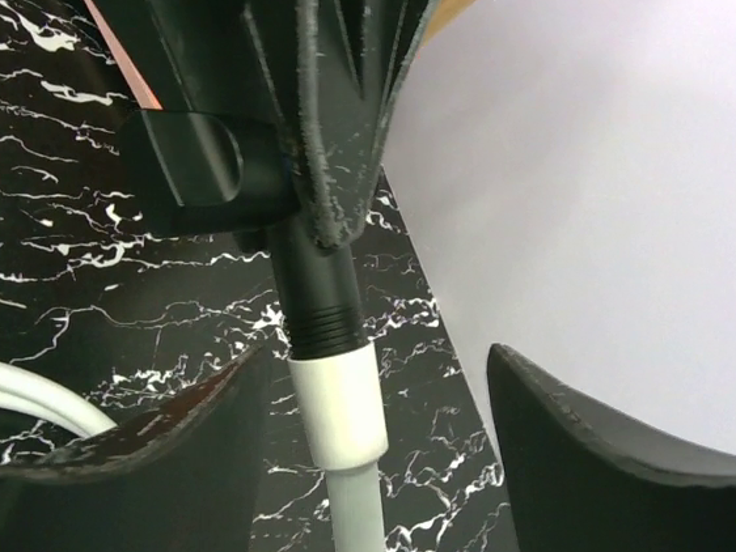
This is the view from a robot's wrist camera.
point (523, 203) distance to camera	59.9 cm.
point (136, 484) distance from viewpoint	7.0 cm.
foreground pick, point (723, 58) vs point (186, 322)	Point (186, 322).
